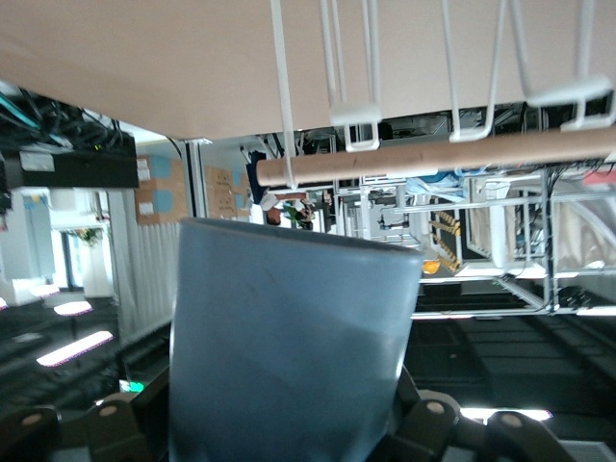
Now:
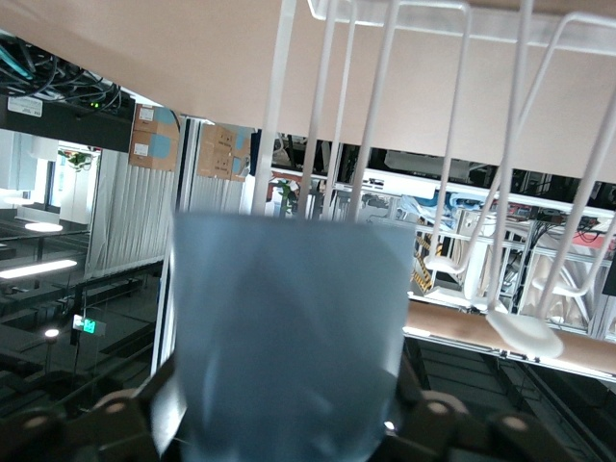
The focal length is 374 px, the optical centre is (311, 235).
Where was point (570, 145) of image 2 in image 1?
[558, 46]
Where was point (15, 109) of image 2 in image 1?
[30, 167]
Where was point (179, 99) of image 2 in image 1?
[175, 121]
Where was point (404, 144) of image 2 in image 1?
[396, 106]
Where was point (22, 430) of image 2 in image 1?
on the gripper
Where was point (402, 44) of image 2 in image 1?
out of view
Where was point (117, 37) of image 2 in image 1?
[110, 52]
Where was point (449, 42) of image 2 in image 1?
out of view
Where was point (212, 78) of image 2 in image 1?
[202, 78]
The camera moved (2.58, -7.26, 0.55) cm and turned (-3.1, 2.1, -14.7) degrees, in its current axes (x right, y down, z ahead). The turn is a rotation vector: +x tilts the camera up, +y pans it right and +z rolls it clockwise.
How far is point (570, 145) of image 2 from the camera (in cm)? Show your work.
Match in image 1: (558, 46)
Lens distortion: small
With the camera's turn undone = (558, 46) rotated by (3.1, -2.1, 14.7) degrees = (586, 93)
Disparity in y = 93 - 145 = -52 px
Pixels from centre = 93 - 235 = -142 px
Depth = (focal length × move down - pixels from centre × move ahead) / disparity = (374 × (-7.26) - (-142) × 0.55) / (-52) = (-2715.24 - (-78.1)) / (-52) = -2637.14 / (-52) = 50.7 cm
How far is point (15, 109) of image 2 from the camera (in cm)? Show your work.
Match in image 1: (30, 167)
Lens distortion: small
With the camera's turn undone = (30, 167) rotated by (3.1, -2.1, 14.7) degrees = (34, 69)
Disparity in y = 69 - 109 = -40 px
Pixels from centre = 69 - 235 = -166 px
Depth = (focal length × move down - pixels from centre × move ahead) / disparity = (374 × (-7.26) - (-166) × 0.55) / (-40) = (-2715.24 - (-91.3)) / (-40) = -2623.94 / (-40) = 65.6 cm
